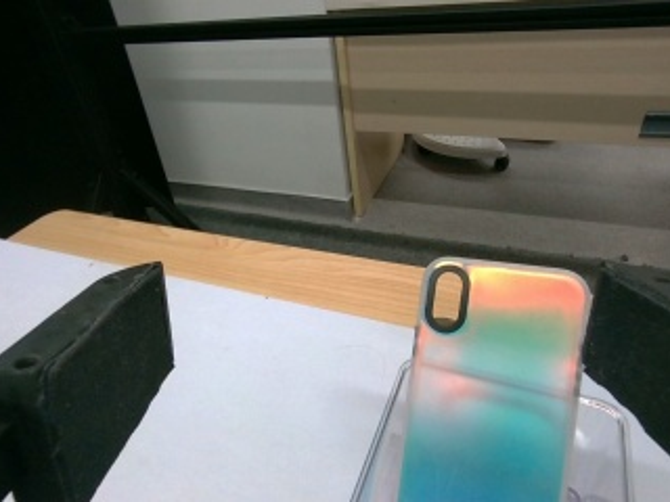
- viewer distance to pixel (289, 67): 53 inches
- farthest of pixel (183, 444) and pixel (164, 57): pixel (164, 57)
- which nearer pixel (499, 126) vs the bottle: no bottle in view
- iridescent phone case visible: 1
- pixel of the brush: no brush visible
